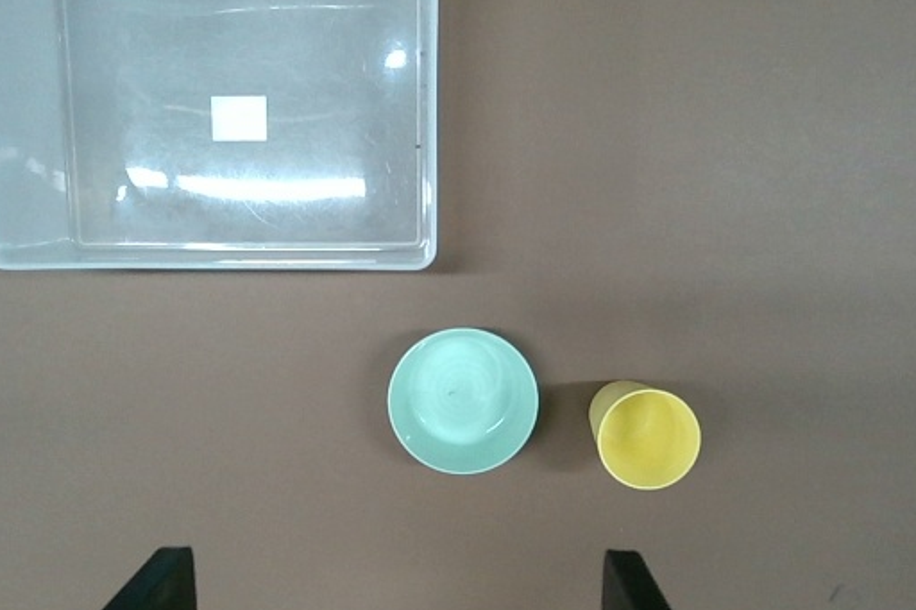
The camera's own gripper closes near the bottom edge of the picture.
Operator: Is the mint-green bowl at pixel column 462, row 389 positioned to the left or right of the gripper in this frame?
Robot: right
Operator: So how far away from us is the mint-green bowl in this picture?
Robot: about 60 cm
